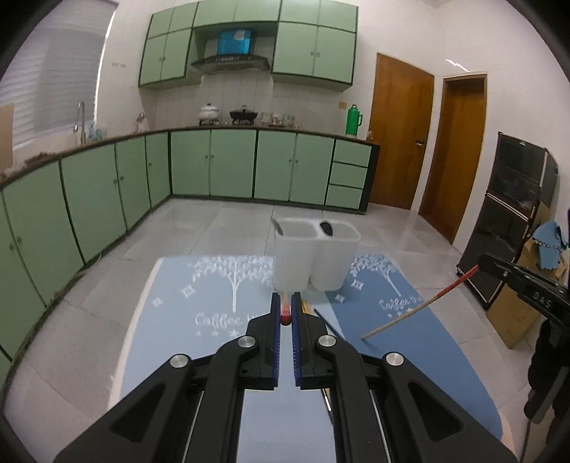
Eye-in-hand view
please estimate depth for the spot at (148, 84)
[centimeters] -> roughly 160.7cm
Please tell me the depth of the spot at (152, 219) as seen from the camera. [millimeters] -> roughly 1708mm
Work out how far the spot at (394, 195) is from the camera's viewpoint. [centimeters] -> roughly 269.1cm
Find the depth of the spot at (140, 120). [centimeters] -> roughly 175.7cm
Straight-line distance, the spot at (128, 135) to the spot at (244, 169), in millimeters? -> roughly 1168mm
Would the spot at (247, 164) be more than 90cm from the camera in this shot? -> yes
